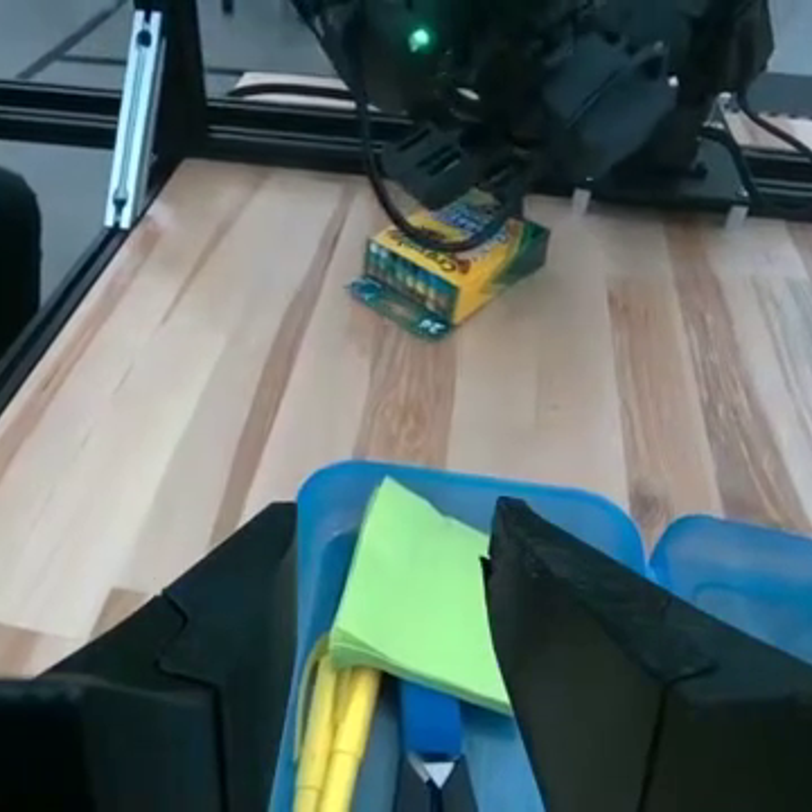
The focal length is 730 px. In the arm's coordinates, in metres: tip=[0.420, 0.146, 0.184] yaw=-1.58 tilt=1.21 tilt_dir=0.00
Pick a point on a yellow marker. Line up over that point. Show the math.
Yellow marker: at (352, 718)
Going straight down, the gripper lands: below the picture
Error right in the picture ~ -0.004 m
Error up in the picture ~ 0.054 m
Picture right, in the arm's axes = (cos(yaw), sin(yaw)) = (cos(-1.58), sin(-1.58)) = (-0.009, -1.000)
Picture up, in the arm's axes = (-sin(yaw), cos(yaw)) = (1.000, -0.009)
Move = error right * picture right + error up * picture up = -0.004 * (-0.009, -1.000) + 0.054 * (1.000, -0.009) = (0.054, 0.004) m
New position = tip + move = (0.420, 0.146) + (0.054, 0.004) = (0.474, 0.150) m
Distance to move = sqrt(0.054**2 + 0.004**2) = 0.054 m
Lined up already (within 0.02 m)? 0.054 >= 0.02, so no
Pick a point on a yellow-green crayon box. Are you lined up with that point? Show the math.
Yellow-green crayon box: at (422, 285)
Going straight down, the gripper lands: below the picture
Error right in the picture ~ 0.043 m
Error up in the picture ~ 0.305 m
Picture right, in the arm's axes = (cos(yaw), sin(yaw)) = (cos(-1.58), sin(-1.58)) = (-0.009, -1.000)
Picture up, in the arm's axes = (-sin(yaw), cos(yaw)) = (1.000, -0.009)
Move = error right * picture right + error up * picture up = 0.043 * (-0.009, -1.000) + 0.305 * (1.000, -0.009) = (0.305, -0.046) m
New position = tip + move = (0.420, 0.146) + (0.305, -0.046) = (0.725, 0.100) m
Distance to move = sqrt(0.305**2 + (-0.046)**2) = 0.308 m
Lined up (within 0.02 m)? 0.308 >= 0.02, so no
